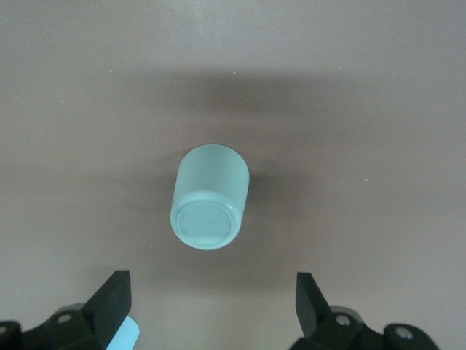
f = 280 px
Q1. how long is the mint green cup at (212, 179)
A1. I'd say 4.0 inches.

Q2. What's the actual width across the mint green cup at (212, 179)?
A2. It's about 2.4 inches across.

